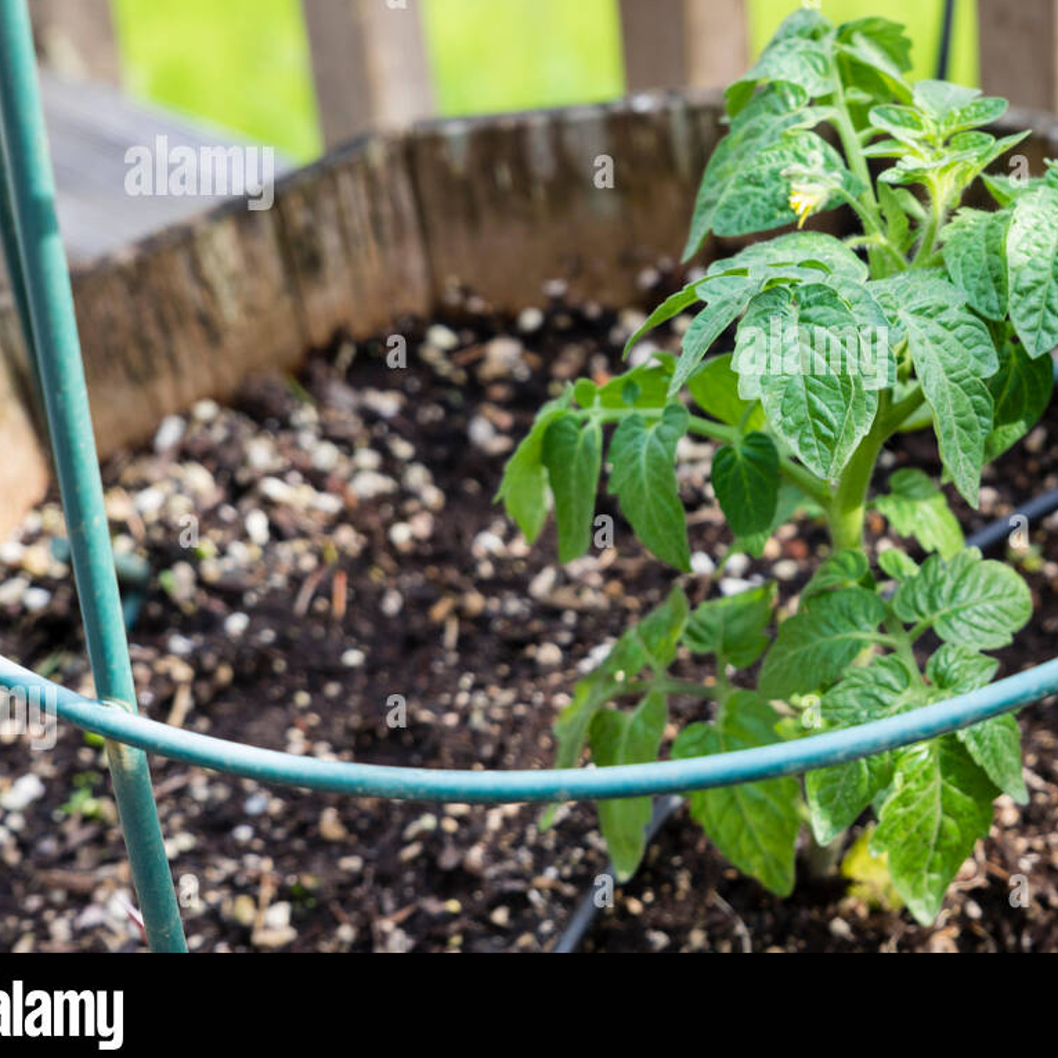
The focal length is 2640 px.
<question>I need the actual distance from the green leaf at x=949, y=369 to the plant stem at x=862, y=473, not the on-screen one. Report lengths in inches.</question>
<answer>approximately 3.4 in</answer>
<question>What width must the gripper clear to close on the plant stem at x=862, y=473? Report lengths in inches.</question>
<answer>approximately 0.3 in</answer>
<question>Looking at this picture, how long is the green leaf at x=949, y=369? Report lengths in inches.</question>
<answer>approximately 2.0 in</answer>
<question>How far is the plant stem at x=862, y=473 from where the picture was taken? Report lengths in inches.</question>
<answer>approximately 25.7 in</answer>
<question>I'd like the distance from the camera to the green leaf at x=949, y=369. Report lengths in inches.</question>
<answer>approximately 22.4 in</answer>
